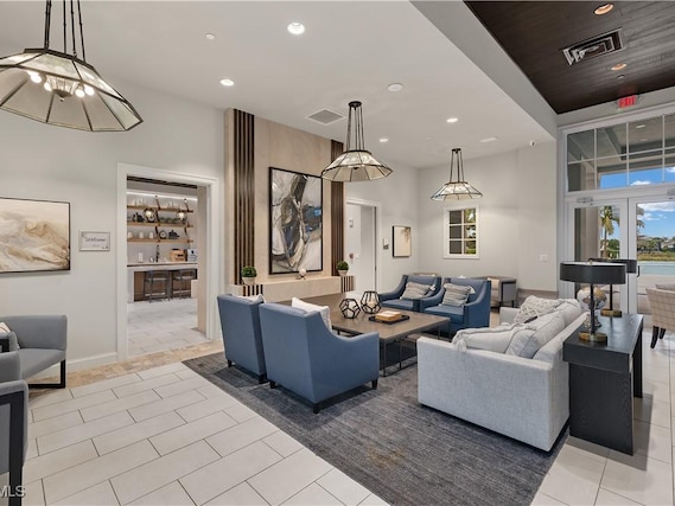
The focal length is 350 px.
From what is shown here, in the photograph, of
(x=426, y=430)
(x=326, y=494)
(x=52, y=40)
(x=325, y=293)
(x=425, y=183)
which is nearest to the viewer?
(x=326, y=494)

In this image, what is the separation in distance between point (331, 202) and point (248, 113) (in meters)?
2.24

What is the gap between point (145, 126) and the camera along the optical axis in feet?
14.4

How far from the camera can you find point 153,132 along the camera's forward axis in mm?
4457

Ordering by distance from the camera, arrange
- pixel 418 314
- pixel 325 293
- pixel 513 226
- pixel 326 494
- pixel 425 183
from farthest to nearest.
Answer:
1. pixel 425 183
2. pixel 513 226
3. pixel 325 293
4. pixel 418 314
5. pixel 326 494

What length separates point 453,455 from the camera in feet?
7.78

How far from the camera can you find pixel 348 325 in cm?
404

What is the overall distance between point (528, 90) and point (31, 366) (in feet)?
23.1

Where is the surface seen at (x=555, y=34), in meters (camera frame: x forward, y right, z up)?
(4.29, 2.61, 2.63)

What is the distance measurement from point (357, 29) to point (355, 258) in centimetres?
569

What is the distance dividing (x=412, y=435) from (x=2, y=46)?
5354 mm

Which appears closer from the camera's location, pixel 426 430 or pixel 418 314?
pixel 426 430

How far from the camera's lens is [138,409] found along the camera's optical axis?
3.00 metres

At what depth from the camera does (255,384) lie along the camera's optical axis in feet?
11.7

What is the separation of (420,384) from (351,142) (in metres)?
4.81

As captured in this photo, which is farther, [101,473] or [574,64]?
[574,64]

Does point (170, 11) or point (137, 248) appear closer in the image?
point (170, 11)

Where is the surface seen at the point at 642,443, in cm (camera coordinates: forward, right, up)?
(259, 218, -137)

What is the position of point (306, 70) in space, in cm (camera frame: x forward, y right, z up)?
(396, -36, 209)

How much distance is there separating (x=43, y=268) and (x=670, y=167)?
899 cm

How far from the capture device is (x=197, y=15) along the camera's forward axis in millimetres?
3005

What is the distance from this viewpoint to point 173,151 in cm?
466

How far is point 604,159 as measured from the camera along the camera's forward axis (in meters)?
6.49
